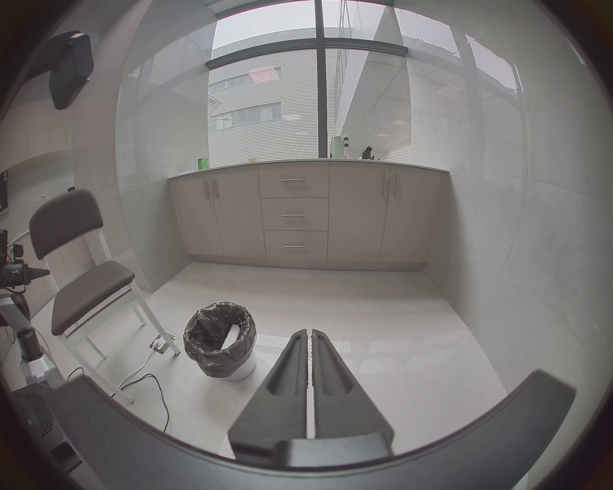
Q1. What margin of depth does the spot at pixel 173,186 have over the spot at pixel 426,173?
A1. The spot at pixel 173,186 is 214 mm farther back.

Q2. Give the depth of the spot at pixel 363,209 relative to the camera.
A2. About 1001 mm from the camera.

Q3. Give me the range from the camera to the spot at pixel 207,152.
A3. 1419 mm.

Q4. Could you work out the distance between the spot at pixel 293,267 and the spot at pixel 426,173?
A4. My estimate is 1150 mm.

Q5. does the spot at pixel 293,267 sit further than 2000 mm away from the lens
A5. Nope

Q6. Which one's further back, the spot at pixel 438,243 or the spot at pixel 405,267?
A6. Farther: the spot at pixel 405,267

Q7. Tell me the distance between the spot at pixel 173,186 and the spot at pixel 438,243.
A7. Roughly 2041 mm.

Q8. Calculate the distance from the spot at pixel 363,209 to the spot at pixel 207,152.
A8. Roughly 1623 mm in a straight line.

